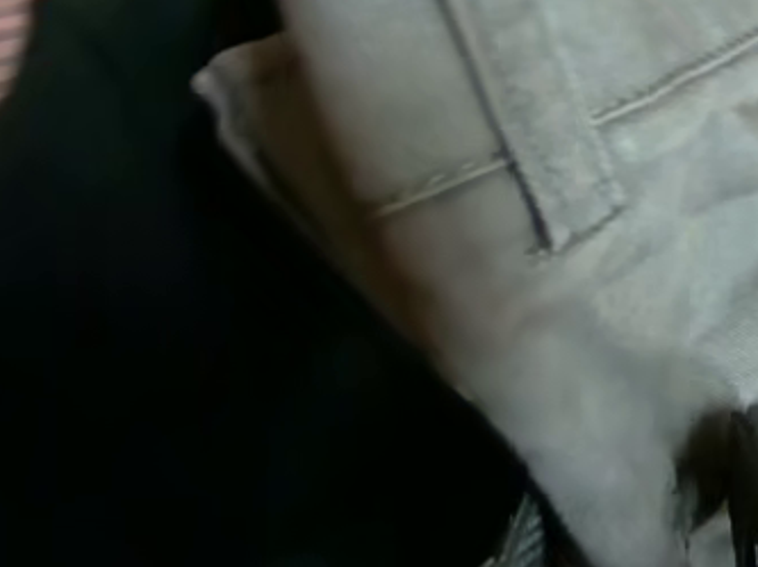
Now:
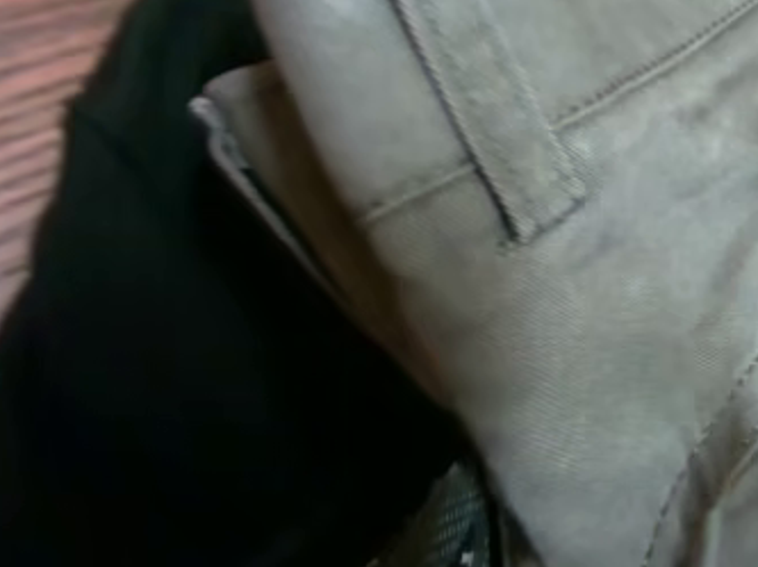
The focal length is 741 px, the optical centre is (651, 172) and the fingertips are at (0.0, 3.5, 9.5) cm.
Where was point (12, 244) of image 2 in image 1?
out of view
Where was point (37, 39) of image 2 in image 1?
out of view
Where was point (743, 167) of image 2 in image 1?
out of view
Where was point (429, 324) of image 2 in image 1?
[450, 335]
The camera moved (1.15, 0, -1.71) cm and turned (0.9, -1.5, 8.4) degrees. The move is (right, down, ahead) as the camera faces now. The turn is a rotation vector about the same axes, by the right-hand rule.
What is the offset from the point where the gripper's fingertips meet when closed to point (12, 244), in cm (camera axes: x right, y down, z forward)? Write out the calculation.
Same point in image 1: out of view, so can't triangulate
Depth: about 10.6 cm
Right of the camera: about -9.3 cm
Down from the camera: about 1.0 cm
Offset = (right, down, depth) - fingertips = (-9.3, 1.0, 10.6) - (0.0, 3.5, 9.5) = (-9.3, -2.5, 1.1) cm
Would closing now pinch that exact spot? no
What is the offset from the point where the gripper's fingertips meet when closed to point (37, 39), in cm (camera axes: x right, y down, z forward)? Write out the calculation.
Same point in image 1: out of view, so can't triangulate
Depth: about 11.6 cm
Right of the camera = (x - centre x) * depth / focal length = (37 - 651) * 11.6 / 741 = -9.6 cm
Down from the camera = (y - centre y) * depth / focal length = (39 - 172) * 11.6 / 741 = -2.1 cm
Offset = (right, down, depth) - fingertips = (-9.6, -2.1, 11.6) - (0.0, 3.5, 9.5) = (-9.6, -5.6, 2.1) cm
Would closing now pinch that exact spot? no
